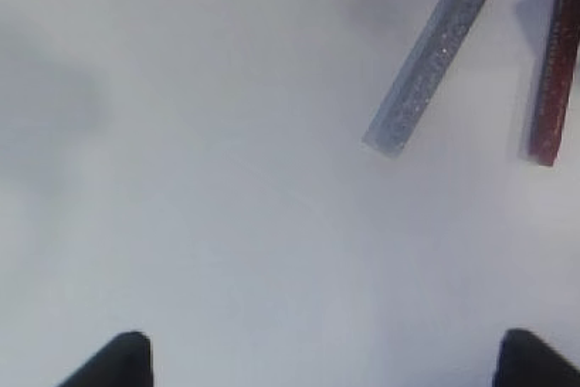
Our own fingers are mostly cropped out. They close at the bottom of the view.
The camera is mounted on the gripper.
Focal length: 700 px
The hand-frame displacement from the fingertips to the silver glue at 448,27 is 60 mm right, 28 mm up and 234 mm forward.
